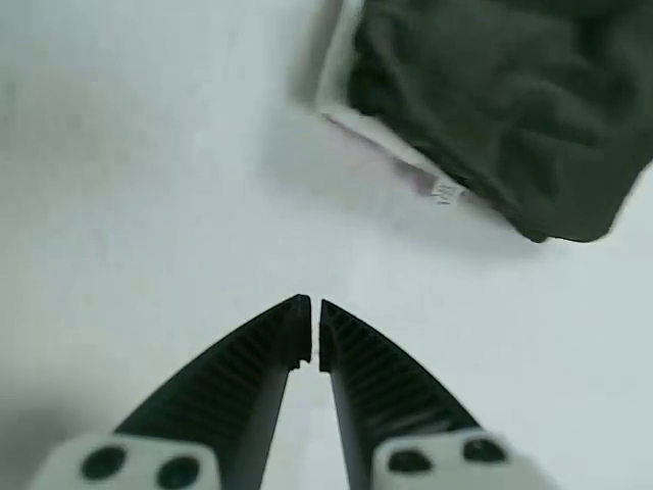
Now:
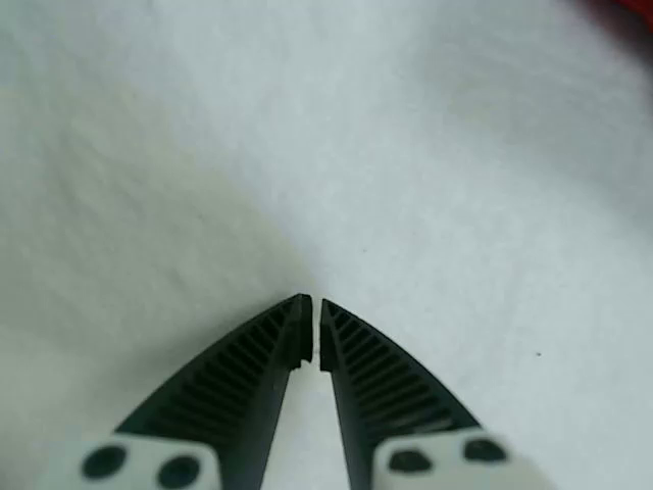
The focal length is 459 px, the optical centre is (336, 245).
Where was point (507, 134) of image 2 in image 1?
[321, 193]
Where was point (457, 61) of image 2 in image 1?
[289, 160]
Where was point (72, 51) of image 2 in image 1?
[94, 184]
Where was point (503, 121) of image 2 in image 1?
[318, 187]
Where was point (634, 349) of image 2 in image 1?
[408, 296]
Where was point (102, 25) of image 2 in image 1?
[107, 169]
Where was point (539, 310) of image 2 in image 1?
[351, 281]
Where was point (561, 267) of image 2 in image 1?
[360, 258]
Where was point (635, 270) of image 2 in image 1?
[402, 254]
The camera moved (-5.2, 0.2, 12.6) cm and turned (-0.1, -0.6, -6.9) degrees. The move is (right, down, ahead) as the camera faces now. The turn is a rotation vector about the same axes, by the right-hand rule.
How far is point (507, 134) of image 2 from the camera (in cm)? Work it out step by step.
Match in image 1: (321, 193)
Lens distortion: small
Without the rotation = (321, 193) rotated by (0.1, 0.6, 6.9) degrees = (332, 191)
Disparity in x = 332 - 507 = -175 px
Pixels from centre = 332 - 336 = -4 px
Depth = (focal length * move right - pixels from centre * move ahead) / disparity = (459 * (-5.2) - (-4) * 12.6) / (-175) = (-2386.8 - (-50.4)) / (-175) = -2336.4 / (-175) = 13.4 cm
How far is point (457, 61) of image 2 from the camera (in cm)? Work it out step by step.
Match in image 1: (289, 160)
Lens distortion: small
Without the rotation = (289, 160) rotated by (0.1, 0.6, 6.9) degrees = (304, 155)
Disparity in x = 304 - 457 = -153 px
Pixels from centre = 304 - 336 = -32 px
Depth = (focal length * move right - pixels from centre * move ahead) / disparity = (459 * (-5.2) - (-32) * 12.6) / (-153) = (-2386.8 - (-403.2)) / (-153) = -1983.6 / (-153) = 13.0 cm
